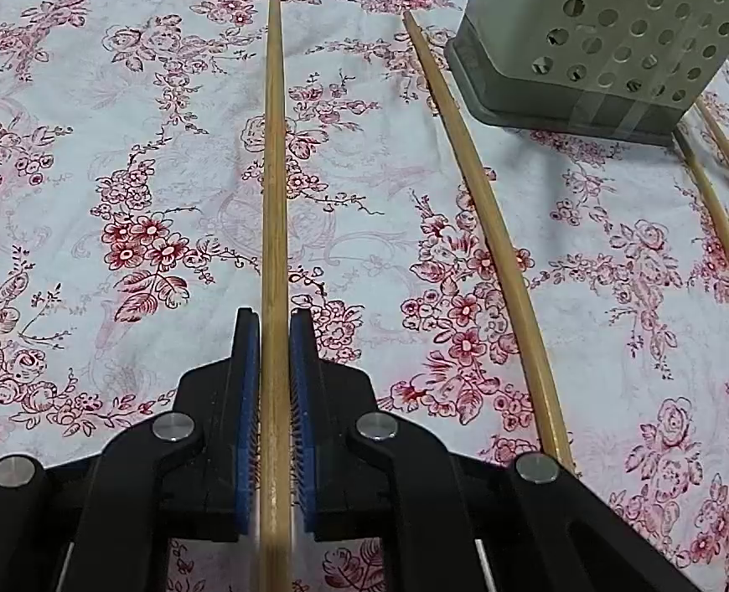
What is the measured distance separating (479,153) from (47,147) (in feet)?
0.508

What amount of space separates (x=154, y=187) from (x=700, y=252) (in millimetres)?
222

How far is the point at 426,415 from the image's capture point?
0.434ft

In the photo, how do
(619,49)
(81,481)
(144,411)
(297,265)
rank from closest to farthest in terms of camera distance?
(81,481), (144,411), (297,265), (619,49)

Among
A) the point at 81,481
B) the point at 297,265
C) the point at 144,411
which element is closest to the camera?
the point at 81,481

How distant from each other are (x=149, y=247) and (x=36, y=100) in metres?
0.080

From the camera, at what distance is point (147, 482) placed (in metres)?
0.067

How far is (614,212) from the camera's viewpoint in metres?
0.191

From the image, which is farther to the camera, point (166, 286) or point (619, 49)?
point (619, 49)

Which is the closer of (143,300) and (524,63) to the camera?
(143,300)

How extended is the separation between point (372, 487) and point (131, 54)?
0.179 metres

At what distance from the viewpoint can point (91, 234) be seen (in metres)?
0.131

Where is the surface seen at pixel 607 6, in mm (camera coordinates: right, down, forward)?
(95, -99, 154)

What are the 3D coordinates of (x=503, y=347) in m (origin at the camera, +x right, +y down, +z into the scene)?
(0.041, 0.016, 0.148)

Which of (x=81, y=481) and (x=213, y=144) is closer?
(x=81, y=481)

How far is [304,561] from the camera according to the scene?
0.108 metres

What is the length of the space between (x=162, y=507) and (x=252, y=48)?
7.04 inches

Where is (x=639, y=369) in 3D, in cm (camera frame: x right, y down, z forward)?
(9.3, 2.8, 15.6)

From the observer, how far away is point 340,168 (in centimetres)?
16.6

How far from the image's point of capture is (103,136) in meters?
0.148

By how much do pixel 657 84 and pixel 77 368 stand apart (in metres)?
0.246

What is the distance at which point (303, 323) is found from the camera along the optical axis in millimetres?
112

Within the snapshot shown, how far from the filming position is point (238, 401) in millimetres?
87
